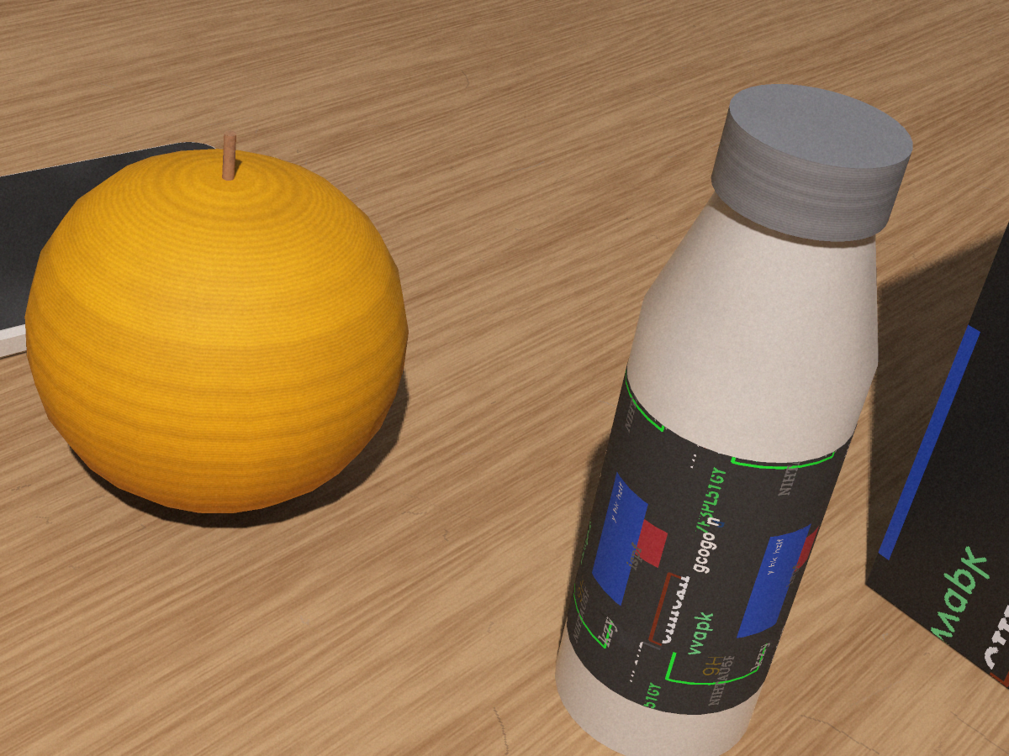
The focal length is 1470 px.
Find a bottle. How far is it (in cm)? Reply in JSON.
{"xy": [732, 426], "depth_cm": 24.6}
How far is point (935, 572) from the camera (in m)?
0.33
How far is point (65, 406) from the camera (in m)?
0.30
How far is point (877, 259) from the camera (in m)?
0.48
